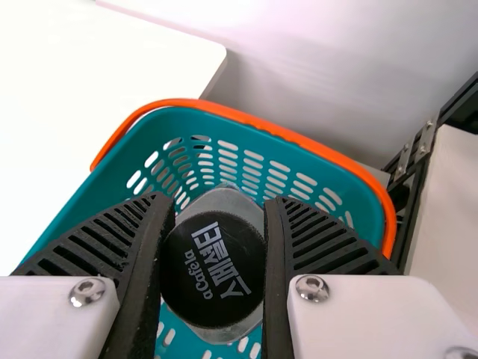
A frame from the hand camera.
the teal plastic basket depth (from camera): 37.3 cm
